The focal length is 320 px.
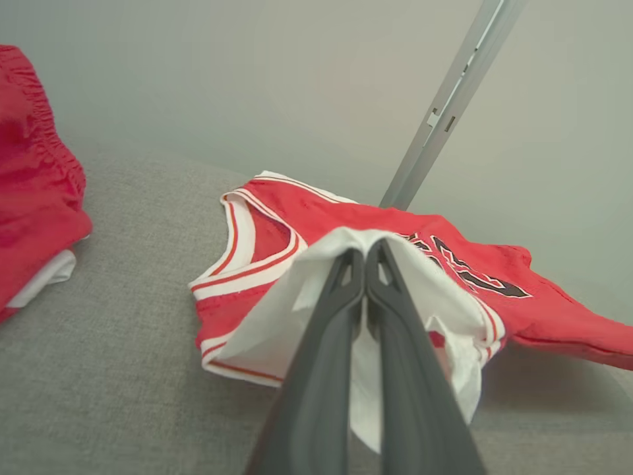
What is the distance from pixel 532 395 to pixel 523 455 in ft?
0.204

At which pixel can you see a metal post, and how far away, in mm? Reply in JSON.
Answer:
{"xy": [448, 113], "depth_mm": 648}

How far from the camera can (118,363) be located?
0.183 m

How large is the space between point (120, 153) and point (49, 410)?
274 millimetres

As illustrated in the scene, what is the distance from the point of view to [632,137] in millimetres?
676

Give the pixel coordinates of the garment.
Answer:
[522,310]

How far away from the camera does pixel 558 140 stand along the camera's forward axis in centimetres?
68.1

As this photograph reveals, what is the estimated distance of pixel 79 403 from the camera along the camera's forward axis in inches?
6.45

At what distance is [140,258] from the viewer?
24.3cm

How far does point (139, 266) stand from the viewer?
23.7cm

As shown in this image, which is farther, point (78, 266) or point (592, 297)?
point (592, 297)

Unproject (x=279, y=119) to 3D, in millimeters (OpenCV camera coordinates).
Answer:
(-72, -232, 639)

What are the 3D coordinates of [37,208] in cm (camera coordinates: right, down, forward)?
(-16.0, -1.7, 19.5)

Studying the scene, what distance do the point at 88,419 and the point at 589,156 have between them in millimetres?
984

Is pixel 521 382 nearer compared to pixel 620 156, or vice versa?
pixel 521 382

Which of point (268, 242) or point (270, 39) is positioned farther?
point (270, 39)

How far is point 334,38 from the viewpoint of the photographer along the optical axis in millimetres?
560

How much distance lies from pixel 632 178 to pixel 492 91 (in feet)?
1.637

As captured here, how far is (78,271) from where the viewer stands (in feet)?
0.718
